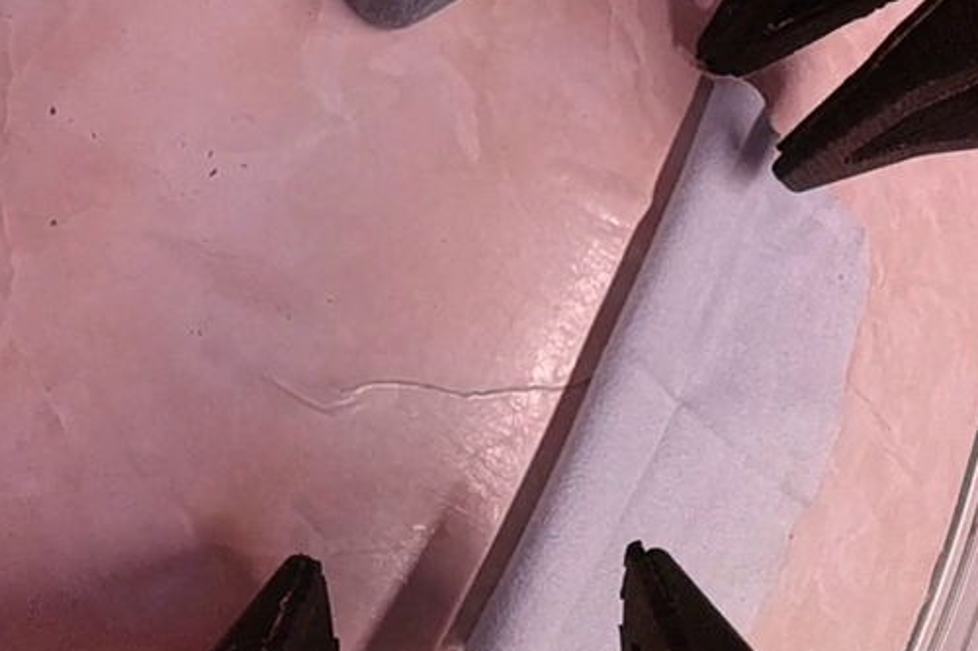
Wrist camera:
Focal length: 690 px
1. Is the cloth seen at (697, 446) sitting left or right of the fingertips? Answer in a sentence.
The cloth seen at (697, 446) lies to the gripper's right.
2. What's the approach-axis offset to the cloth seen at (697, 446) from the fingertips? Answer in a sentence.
Along the tool axis, the cloth seen at (697, 446) sits beyond the tool tip by 4 cm.
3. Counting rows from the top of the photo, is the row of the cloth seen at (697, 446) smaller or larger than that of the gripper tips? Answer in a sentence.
The row number is smaller for the cloth seen at (697, 446).
